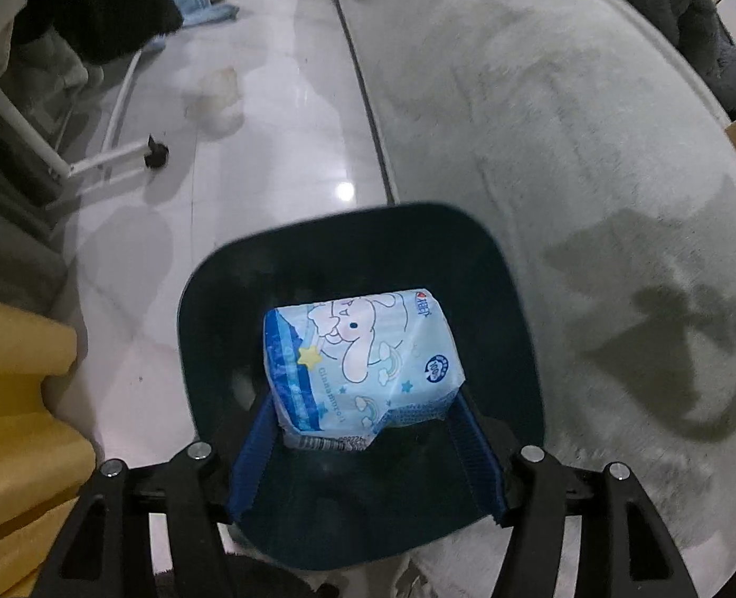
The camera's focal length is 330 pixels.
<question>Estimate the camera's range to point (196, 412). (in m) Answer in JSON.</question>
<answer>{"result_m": 0.158}</answer>
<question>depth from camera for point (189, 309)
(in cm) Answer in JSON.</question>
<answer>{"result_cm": 17.3}</answer>
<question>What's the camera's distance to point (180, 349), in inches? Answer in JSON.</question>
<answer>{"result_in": 6.4}</answer>
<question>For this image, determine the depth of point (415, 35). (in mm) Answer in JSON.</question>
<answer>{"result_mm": 273}</answer>
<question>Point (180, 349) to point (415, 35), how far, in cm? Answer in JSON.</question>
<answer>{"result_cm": 38.0}</answer>
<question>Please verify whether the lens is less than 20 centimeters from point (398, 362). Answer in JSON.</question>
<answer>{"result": true}</answer>
